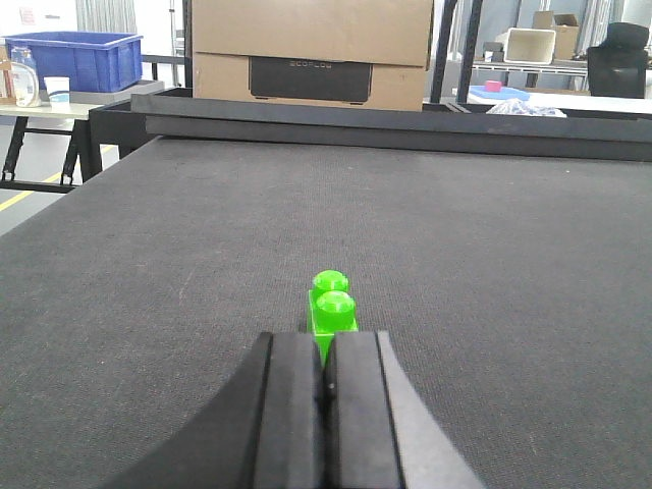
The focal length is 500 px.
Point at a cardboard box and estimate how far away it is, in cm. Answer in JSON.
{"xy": [311, 52], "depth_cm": 91.7}
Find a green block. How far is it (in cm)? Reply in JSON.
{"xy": [333, 304], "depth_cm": 35.1}
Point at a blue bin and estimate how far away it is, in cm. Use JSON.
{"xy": [76, 57], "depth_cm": 132.7}
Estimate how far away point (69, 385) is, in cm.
33.0
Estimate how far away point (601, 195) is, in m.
0.804
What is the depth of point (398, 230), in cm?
61.4
